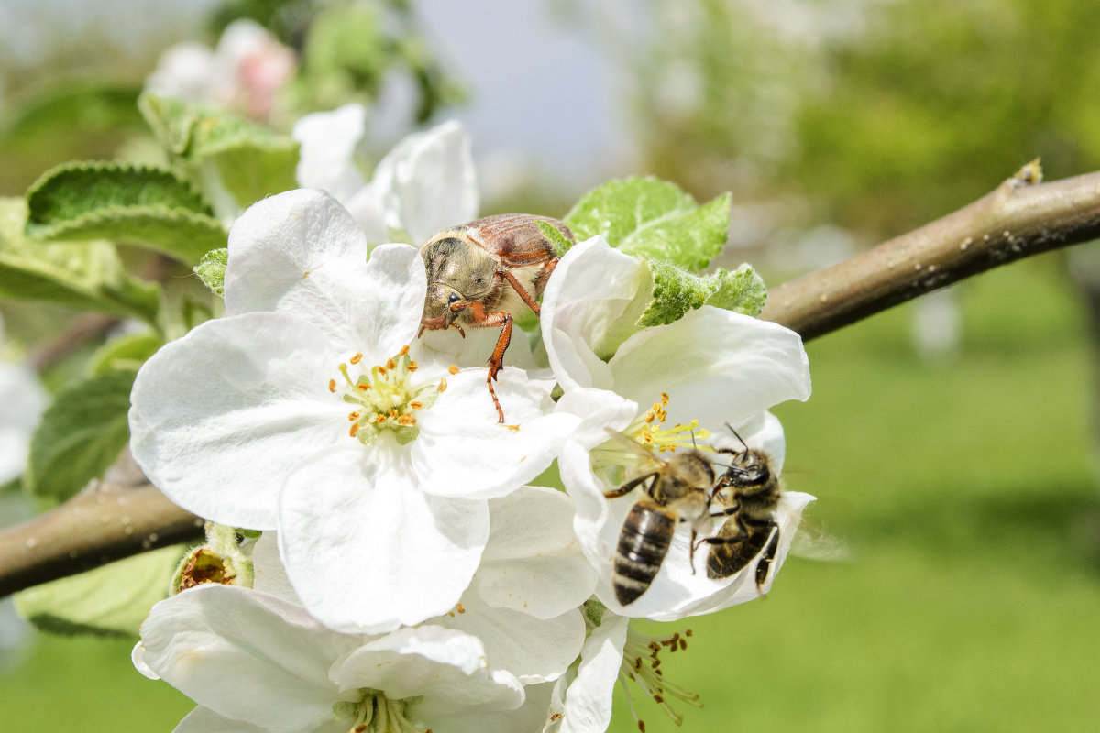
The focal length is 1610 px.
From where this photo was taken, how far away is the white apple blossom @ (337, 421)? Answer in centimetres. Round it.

Estimated at 15 centimetres.

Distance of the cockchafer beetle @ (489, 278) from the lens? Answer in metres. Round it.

0.15 metres, roughly.

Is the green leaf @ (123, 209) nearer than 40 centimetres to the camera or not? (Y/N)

Y

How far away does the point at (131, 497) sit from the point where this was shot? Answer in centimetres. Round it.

I'd say 17 centimetres.

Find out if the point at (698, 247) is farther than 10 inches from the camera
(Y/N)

N

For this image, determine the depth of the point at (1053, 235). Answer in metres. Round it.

Around 0.17 metres.

